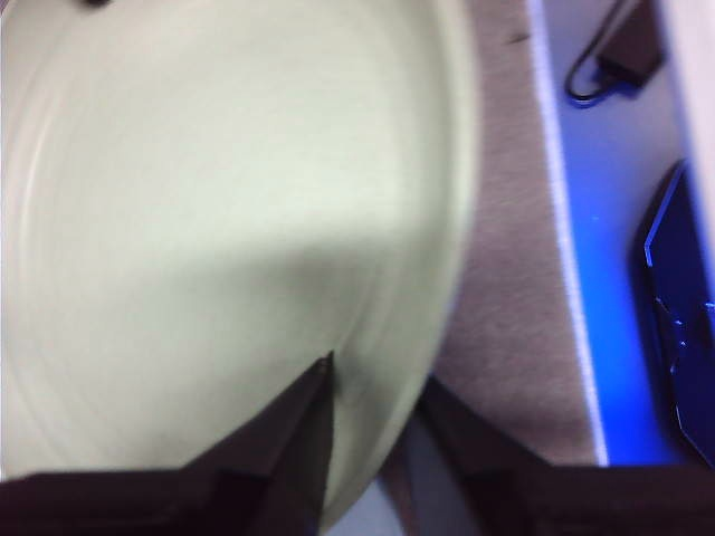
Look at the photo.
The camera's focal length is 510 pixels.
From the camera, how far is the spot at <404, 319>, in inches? It's 5.3 inches away.
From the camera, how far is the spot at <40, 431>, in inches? It's 7.3 inches away.
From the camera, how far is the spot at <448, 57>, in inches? It's 5.6 inches away.
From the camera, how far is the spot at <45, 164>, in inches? It's 8.0 inches away.
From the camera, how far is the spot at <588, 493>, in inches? It's 2.1 inches away.
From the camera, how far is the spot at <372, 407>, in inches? It's 5.1 inches away.
